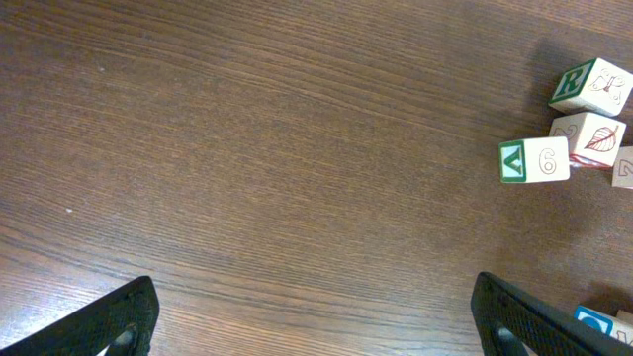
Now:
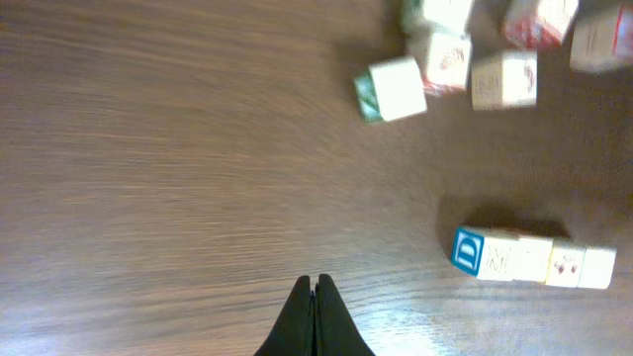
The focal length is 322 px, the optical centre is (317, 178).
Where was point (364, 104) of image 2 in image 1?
[504, 165]
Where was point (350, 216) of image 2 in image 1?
[473, 262]
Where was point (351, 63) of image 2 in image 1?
[498, 130]
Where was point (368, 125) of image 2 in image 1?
[505, 183]
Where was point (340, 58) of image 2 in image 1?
[488, 122]
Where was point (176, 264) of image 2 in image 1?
[318, 269]
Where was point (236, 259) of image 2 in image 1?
[367, 277]
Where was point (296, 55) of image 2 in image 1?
[450, 114]
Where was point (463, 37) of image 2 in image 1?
[618, 119]
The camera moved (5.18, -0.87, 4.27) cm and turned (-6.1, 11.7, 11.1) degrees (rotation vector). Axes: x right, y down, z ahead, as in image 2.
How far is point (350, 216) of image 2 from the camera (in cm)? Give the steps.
Same point in image 1: (473, 262)
Lens distortion: small
With the camera's turn undone = (473, 262) rotated by (6.1, -11.7, -11.1) degrees = (405, 199)
Parallax in x = 405 − 350 = 55 px
Pixels from centre = 405 − 317 = 88 px
Depth = (focal length × move right − pixels from centre × move ahead) / parallax = (322 × 5.18 − 88 × 4.27) / 55 = (1667.96 − 375.76) / 55 = 1292.2 / 55 = 23.5 cm
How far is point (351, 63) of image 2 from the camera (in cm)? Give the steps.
Same point in image 1: (498, 130)
Lens distortion: small
With the camera's turn undone = (498, 130) rotated by (6.1, -11.7, -11.1) degrees = (408, 74)
Parallax in x = 408 − 351 = 57 px
Pixels from centre = 408 − 317 = 91 px
Depth = (focal length × move right − pixels from centre × move ahead) / parallax = (322 × 5.18 − 91 × 4.27) / 57 = (1667.96 − 388.57) / 57 = 1279.39 / 57 = 22.4 cm
